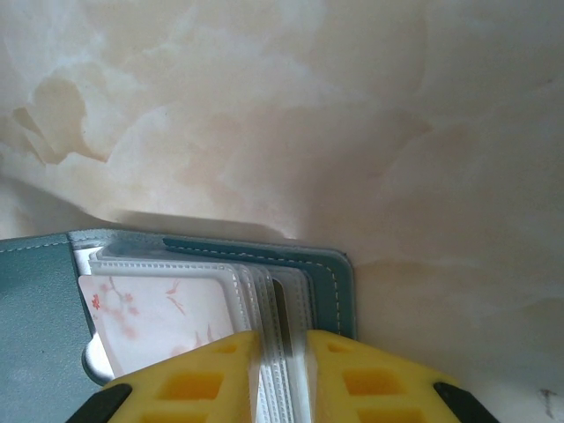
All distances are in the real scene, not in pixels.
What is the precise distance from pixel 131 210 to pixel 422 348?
94mm

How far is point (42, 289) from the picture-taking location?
12.2cm

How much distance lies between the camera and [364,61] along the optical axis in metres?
0.066

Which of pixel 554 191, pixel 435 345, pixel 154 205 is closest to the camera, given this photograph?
pixel 554 191

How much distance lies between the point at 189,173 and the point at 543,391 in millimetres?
98

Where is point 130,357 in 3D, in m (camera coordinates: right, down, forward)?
(-0.051, 0.048, 0.115)

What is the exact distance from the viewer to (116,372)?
0.121 metres

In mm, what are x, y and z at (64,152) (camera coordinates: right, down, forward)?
(-74, -22, 118)

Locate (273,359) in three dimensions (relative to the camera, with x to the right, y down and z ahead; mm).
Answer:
(-2, 40, 95)

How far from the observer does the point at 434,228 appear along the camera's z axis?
0.072 m

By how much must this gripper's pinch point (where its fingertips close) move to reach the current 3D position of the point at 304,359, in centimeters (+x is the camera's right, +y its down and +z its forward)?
(0.6, 0.5, 0.3)

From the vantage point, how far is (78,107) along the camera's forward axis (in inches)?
4.19

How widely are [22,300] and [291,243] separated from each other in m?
0.104

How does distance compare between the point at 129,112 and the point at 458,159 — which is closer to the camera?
the point at 458,159

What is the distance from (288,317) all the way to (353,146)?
1.82 inches

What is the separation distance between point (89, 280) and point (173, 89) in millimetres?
65

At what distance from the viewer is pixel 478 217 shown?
0.067 meters

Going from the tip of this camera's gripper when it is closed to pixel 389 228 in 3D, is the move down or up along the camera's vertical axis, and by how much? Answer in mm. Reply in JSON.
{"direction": "up", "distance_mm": 32}

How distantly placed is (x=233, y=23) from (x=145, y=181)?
2.09 inches

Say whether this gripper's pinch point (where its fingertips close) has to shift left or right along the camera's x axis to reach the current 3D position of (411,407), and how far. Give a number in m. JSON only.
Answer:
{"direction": "right", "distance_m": 0.021}

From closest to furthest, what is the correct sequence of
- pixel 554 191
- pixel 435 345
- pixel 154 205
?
pixel 554 191, pixel 435 345, pixel 154 205

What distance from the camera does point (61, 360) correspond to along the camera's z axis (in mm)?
133

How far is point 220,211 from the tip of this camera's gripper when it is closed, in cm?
4.1

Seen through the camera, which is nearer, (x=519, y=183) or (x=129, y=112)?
(x=519, y=183)

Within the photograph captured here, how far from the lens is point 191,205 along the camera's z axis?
0.100 metres

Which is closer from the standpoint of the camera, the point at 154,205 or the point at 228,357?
the point at 228,357

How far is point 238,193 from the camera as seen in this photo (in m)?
0.091
